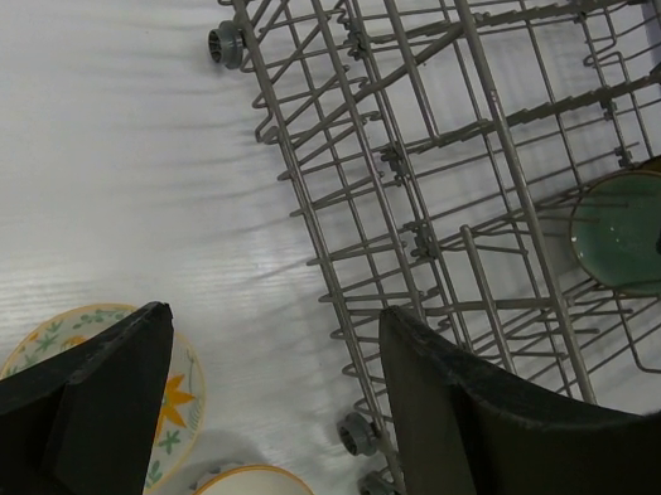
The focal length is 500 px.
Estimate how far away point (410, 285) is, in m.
0.273
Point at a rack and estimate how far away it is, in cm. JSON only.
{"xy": [448, 101], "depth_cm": 49.1}
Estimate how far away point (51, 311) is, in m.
0.332
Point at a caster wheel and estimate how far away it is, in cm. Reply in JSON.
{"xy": [356, 431], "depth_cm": 38.6}
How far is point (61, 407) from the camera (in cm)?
7.9
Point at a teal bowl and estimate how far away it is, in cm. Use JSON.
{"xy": [616, 217], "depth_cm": 47.1}
